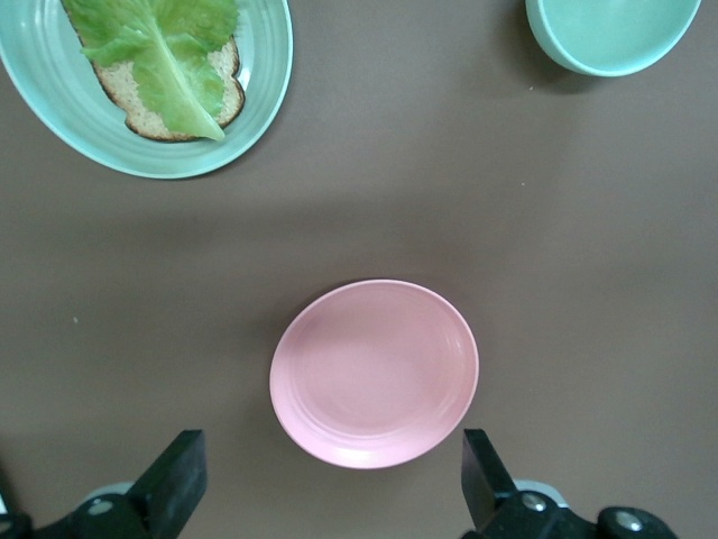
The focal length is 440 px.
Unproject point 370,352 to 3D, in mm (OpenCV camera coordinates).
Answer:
(8, 75, 424)

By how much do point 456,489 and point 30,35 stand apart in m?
0.56

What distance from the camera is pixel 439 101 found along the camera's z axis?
36.8cm

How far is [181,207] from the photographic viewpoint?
0.36m

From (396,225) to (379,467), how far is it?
9.65 inches

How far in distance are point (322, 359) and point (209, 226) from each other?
0.529 feet

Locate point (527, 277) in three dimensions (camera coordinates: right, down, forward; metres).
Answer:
(0.162, 0.003, 0.426)

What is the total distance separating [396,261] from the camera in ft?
1.32

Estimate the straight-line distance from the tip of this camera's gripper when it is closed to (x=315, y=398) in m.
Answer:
0.27

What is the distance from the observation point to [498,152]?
38.7 centimetres

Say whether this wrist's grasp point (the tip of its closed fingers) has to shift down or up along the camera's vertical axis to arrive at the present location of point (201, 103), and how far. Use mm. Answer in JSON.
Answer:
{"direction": "up", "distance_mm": 183}

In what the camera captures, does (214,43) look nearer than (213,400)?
Yes

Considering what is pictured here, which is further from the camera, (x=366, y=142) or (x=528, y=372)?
(x=528, y=372)

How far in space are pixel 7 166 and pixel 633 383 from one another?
0.63m

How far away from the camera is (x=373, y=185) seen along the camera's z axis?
14.99 inches

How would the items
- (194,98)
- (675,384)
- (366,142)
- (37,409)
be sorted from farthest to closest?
(675,384)
(37,409)
(366,142)
(194,98)

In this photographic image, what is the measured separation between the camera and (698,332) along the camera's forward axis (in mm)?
473

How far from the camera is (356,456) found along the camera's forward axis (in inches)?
17.32

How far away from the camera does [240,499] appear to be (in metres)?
0.45

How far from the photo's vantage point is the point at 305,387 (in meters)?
0.42

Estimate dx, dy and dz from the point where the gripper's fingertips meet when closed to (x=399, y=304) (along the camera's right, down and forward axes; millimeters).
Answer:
(46, -34, 246)

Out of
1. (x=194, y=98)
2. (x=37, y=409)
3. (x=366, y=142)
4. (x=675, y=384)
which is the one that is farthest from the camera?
(x=675, y=384)

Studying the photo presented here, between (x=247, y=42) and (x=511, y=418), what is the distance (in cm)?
43.9

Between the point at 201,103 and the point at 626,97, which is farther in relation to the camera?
the point at 626,97

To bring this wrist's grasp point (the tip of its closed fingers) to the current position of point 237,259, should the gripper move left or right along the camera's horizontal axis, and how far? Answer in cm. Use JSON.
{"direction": "left", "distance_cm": 10.0}

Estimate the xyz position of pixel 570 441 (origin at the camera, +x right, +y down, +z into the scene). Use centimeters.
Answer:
(23.6, 19.0, 49.0)

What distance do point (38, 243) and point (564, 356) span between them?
505mm
